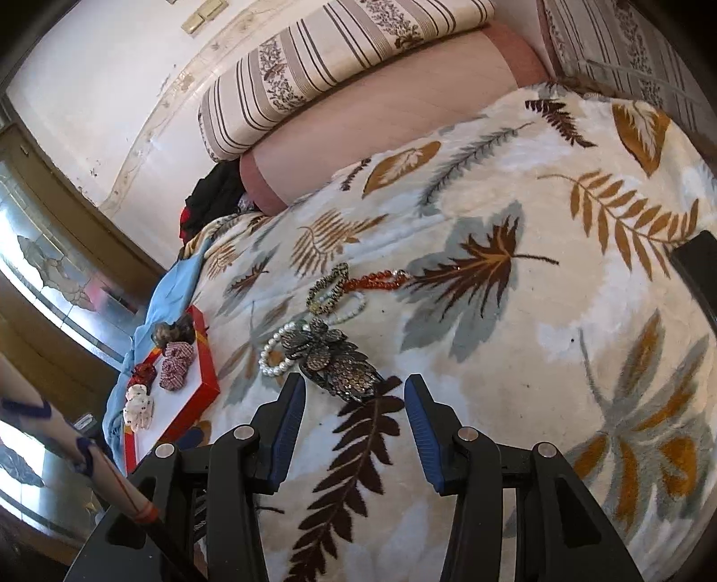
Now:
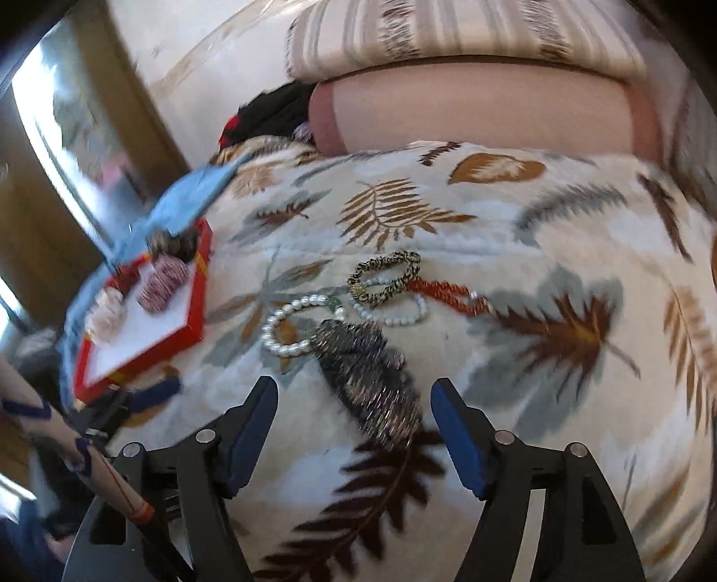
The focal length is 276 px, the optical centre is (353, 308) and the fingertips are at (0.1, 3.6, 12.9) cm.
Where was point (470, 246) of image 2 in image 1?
[387, 238]
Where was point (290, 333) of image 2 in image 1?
[278, 358]
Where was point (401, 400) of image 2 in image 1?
[359, 367]
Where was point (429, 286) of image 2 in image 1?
[360, 282]
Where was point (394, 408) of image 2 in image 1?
[356, 374]
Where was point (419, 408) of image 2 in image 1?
[372, 366]
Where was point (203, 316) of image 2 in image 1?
[214, 375]
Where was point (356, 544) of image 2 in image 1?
[358, 487]
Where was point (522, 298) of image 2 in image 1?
[434, 257]
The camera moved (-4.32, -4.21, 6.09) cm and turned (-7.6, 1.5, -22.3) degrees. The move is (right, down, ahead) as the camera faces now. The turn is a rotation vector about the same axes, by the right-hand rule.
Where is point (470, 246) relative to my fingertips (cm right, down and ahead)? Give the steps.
In image 1: (387, 238)
Lens distortion: too large to triangulate
Depth ≈ 23.5 cm
Right of the camera ≈ 10.9 cm
Down from the camera ≈ -5.8 cm
Offset = (right, down, depth) − fingertips = (10.9, -5.8, 23.5) − (0.1, 3.6, 12.9) = (10.8, -9.4, 10.6) cm
If I closed now, would that point be between the fingertips? no
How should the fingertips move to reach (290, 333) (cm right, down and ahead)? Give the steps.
In image 1: (278, 358)
Lens distortion: small
Without the rotation = (278, 358) rotated by (7.6, -1.5, 22.3) degrees = (265, 289)
Shift in y = 289 − 333 = -44 px
Pixels from centre = 289 − 308 = -19 px
Depth = (focal length × move down − pixels from centre × move ahead) ÷ shift = (276 × (-4.21) − (-19) × 6.09) ÷ (-44) = (-1161.96 − (-115.71)) ÷ (-44) = -1046.25 ÷ (-44) = 23.8 cm
Right of the camera ≈ -5.6 cm
Down from the camera ≈ 2.2 cm
Offset = (right, down, depth) − fingertips = (-5.6, 2.2, 23.8) − (0.1, 3.6, 12.9) = (-5.7, -1.4, 10.9) cm
If I closed now, would that point be between the fingertips? no
